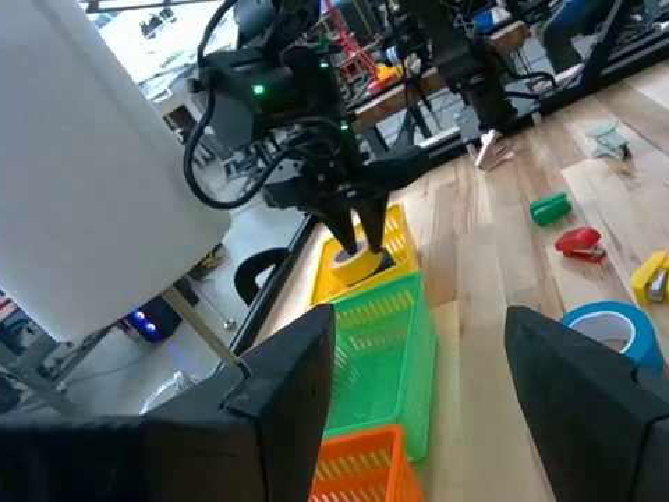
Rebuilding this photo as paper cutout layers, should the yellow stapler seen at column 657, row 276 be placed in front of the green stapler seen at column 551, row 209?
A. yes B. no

A

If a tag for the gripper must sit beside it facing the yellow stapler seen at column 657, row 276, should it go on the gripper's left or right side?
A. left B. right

B

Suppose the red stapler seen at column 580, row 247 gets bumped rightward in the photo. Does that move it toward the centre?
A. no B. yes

A

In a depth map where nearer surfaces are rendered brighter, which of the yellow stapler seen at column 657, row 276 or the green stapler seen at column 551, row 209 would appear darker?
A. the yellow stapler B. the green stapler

B

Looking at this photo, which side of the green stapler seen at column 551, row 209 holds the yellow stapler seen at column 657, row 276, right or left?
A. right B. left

A

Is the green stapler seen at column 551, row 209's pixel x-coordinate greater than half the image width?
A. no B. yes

B

